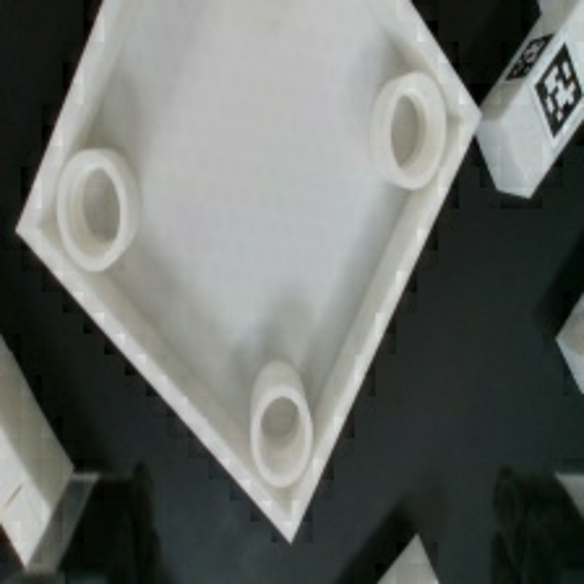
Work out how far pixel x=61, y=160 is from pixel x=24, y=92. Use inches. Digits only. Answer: 1.4
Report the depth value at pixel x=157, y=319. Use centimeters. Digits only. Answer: 23.3
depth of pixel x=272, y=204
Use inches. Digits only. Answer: 9.2
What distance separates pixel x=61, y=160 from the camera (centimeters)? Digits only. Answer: 20.1
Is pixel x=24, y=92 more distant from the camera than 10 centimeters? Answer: Yep
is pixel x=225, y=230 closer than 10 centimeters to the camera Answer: Nope
